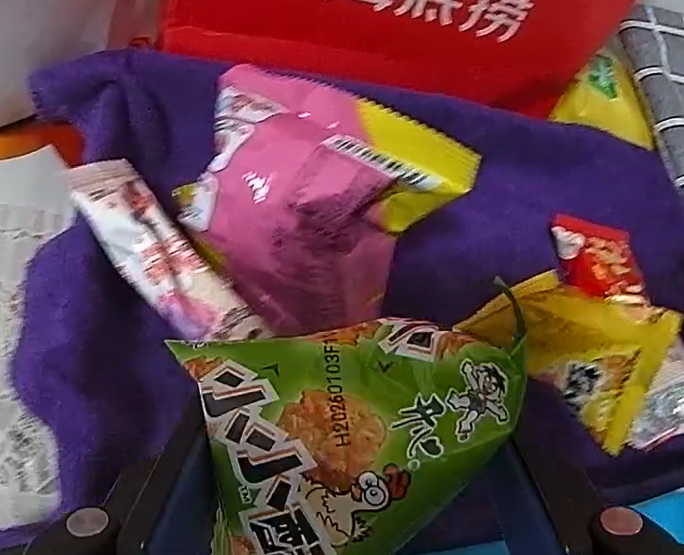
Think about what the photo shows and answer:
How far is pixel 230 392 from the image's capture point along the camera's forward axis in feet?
0.332

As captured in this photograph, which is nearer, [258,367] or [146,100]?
[258,367]

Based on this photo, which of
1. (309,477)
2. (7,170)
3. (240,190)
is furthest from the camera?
(7,170)

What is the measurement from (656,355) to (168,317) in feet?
0.591

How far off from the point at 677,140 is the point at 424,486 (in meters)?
0.331

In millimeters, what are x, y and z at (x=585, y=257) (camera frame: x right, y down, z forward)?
(123, -10, 273)

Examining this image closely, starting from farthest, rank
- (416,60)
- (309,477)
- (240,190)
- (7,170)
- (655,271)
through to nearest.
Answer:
(655,271) > (416,60) > (7,170) > (240,190) > (309,477)

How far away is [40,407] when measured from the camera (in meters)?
0.146

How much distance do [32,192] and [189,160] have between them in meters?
0.071

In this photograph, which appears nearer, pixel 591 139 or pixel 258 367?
pixel 258 367

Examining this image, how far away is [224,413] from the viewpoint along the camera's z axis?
9.9 centimetres

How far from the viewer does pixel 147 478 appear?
0.084 metres

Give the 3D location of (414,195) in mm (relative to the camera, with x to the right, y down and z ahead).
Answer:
(24, -27, 186)

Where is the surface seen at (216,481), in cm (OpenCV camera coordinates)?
(-2.3, 3.8, 10.1)

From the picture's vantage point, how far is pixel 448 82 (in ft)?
0.907

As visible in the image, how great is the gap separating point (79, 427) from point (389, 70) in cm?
21.0

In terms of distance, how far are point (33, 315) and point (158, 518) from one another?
0.113 meters

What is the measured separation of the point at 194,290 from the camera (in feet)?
0.600

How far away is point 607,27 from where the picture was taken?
25.9 centimetres

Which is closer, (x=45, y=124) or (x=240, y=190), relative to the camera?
(x=240, y=190)

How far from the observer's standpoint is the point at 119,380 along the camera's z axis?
0.550 feet

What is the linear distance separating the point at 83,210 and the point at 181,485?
0.119 m

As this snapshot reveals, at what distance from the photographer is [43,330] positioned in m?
0.157
